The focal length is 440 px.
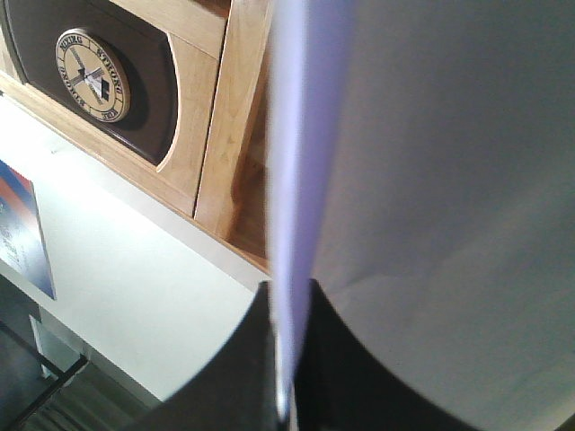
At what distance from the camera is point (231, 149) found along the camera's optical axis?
1.999 ft

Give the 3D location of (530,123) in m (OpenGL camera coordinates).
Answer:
(0.110, 0.035, -0.203)

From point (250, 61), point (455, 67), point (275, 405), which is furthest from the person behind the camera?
point (250, 61)

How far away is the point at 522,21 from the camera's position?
0.23m

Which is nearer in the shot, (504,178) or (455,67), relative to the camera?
(455,67)

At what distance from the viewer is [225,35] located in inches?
18.91

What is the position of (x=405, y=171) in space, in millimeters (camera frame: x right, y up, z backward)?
(62, 15, -233)

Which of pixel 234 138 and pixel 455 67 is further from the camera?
pixel 234 138

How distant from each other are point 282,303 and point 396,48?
14.6cm

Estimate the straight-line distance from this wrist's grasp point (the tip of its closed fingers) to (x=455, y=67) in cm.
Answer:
12.8

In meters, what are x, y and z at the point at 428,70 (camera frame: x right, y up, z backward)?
(0.056, 0.052, -0.179)

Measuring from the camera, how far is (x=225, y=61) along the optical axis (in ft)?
1.67

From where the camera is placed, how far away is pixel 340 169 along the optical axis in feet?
0.97

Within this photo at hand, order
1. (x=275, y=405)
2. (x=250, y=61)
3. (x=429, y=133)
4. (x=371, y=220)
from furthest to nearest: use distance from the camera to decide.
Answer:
1. (x=250, y=61)
2. (x=371, y=220)
3. (x=429, y=133)
4. (x=275, y=405)

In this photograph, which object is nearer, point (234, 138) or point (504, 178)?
point (504, 178)

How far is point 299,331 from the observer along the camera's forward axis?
3.91 inches

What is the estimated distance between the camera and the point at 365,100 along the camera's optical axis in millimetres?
220

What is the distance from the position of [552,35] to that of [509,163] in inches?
2.63

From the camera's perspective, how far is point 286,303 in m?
0.11

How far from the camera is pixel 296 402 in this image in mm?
83

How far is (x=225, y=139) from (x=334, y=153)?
337 mm

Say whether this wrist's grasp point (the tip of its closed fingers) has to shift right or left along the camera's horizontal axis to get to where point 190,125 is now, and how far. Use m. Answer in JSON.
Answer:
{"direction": "left", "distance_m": 0.134}

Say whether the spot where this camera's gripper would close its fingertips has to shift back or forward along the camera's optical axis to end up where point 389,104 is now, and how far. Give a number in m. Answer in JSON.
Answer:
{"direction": "forward", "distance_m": 0.072}

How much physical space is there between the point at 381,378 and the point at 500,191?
0.20 meters

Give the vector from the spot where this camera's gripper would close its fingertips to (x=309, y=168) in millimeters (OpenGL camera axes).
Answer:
(10, 45, -80)

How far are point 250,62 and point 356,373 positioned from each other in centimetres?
45.8

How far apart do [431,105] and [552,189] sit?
95 mm
